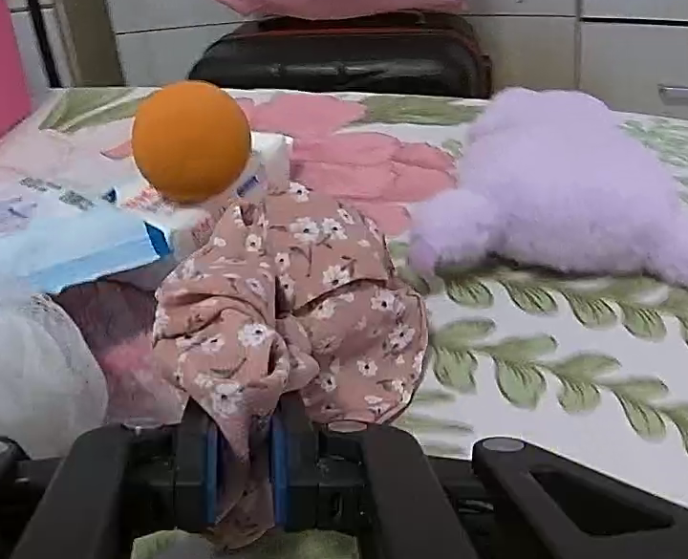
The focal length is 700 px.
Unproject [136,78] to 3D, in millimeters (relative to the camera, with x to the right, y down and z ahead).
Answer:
(-326, -320, 1068)

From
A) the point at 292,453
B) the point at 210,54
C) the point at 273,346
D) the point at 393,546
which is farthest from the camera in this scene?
the point at 210,54

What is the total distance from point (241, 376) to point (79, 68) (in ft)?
4.100

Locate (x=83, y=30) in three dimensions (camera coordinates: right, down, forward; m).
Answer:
(-0.472, -0.461, 1.194)

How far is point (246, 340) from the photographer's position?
127mm

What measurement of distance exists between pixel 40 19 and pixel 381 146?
68.6cm

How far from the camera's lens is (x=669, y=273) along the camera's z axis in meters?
0.212

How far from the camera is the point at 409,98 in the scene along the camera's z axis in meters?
0.344

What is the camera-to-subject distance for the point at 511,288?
0.219 meters

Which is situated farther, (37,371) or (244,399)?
(37,371)

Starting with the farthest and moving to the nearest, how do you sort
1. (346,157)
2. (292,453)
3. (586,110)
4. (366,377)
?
(346,157), (586,110), (366,377), (292,453)

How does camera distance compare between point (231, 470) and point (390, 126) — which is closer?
point (231, 470)

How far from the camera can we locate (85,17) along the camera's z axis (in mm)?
1191

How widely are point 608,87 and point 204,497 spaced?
39.43 inches

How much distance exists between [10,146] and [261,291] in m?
0.260

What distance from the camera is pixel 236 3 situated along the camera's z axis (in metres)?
0.824

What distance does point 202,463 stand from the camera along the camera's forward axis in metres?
0.097

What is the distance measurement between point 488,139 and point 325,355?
0.416 ft

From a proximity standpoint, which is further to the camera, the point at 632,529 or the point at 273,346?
the point at 273,346

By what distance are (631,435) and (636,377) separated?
0.022 metres

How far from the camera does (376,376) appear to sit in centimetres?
14.9

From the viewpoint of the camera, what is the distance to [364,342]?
0.151 metres

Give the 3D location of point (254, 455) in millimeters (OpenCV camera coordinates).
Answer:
(-15, 31, 121)
